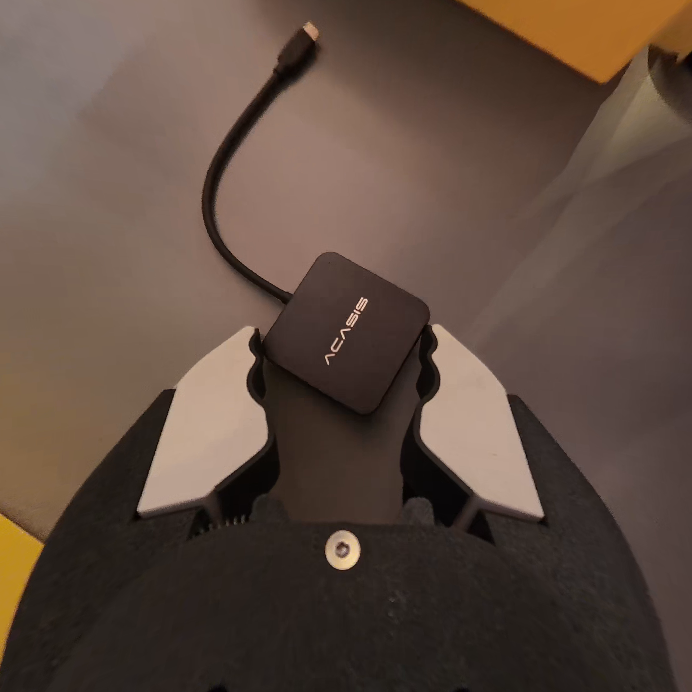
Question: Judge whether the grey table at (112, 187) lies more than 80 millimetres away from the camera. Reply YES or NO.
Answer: YES.

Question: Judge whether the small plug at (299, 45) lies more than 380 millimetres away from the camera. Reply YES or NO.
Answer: NO.

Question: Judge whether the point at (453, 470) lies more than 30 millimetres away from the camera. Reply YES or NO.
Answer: YES.

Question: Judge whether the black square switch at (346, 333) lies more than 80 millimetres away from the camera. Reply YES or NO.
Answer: YES.

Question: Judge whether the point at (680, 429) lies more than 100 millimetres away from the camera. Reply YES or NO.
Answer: YES.

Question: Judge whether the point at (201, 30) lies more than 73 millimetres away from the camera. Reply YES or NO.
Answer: YES.

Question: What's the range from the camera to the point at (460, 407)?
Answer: 84 millimetres.

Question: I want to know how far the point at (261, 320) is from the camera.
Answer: 147 millimetres.

